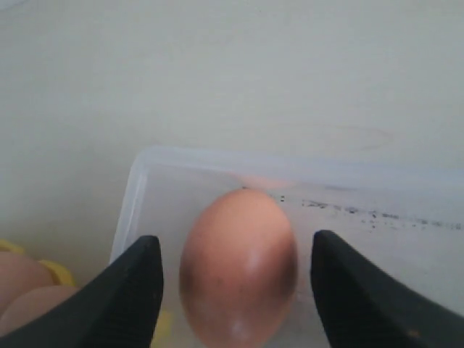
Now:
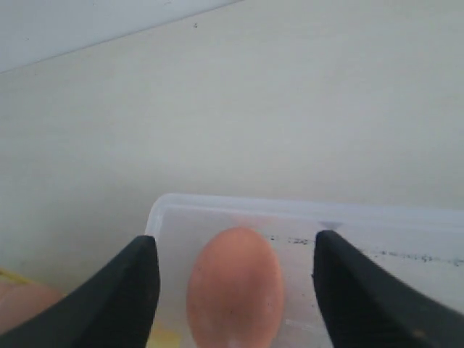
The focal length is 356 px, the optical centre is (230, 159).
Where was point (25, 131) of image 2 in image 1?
out of view
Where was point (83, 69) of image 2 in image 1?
[36, 19]
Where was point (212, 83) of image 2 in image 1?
[171, 15]
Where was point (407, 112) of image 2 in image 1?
[380, 19]
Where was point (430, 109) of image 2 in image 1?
[404, 12]
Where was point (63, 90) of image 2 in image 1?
[17, 44]
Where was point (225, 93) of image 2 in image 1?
[186, 25]
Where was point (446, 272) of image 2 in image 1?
[424, 184]
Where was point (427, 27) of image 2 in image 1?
out of view
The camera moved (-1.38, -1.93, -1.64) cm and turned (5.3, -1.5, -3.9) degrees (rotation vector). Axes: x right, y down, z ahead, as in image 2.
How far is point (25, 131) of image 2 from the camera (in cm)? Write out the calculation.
Match in image 1: out of view, so can't triangulate
Depth ≈ 40.6 cm
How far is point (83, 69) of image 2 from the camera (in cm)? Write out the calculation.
Match in image 1: (36, 19)
Lens distortion: small
Corrected for the turn = (36, 19) rotated by (-5.3, 1.5, 3.9) degrees = (62, 46)
Parallax in y = 46 - 69 = -23 px
Pixels from centre = 46 - 159 = -113 px
Depth = (focal length · move down - pixels from centre · move ahead) / parallax = (356 · (-1.93) - (-113) · (-1.64)) / (-23) = (-687.08 - 185.32) / (-23) = -872.4 / (-23) = 37.9 cm
